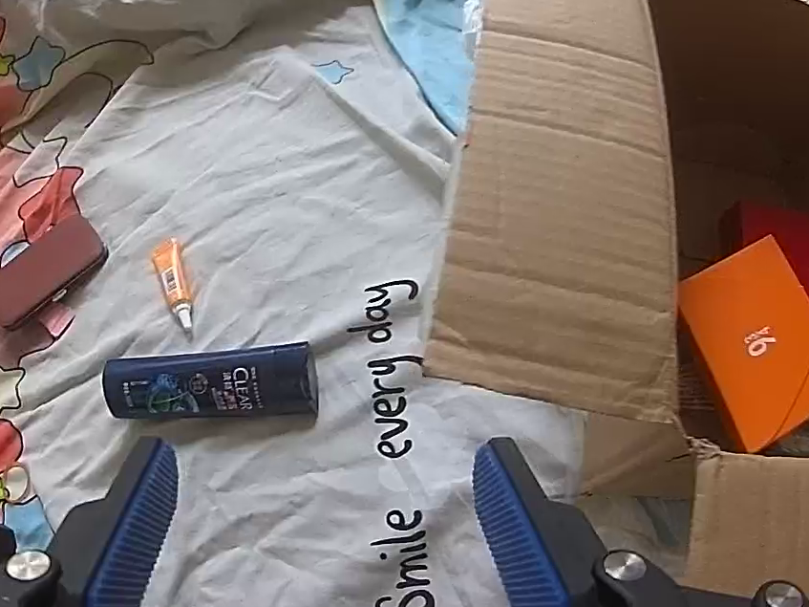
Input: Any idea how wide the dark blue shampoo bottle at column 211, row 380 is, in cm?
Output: 4.2 centimetres
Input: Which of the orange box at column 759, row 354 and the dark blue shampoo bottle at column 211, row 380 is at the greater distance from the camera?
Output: the dark blue shampoo bottle
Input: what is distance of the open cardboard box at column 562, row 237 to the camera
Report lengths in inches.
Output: 7.0 inches
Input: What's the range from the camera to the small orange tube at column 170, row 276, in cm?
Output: 40.9 centimetres
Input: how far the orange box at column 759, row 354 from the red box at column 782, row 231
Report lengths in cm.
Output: 9.7 centimetres
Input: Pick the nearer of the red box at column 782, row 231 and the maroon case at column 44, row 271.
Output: the red box
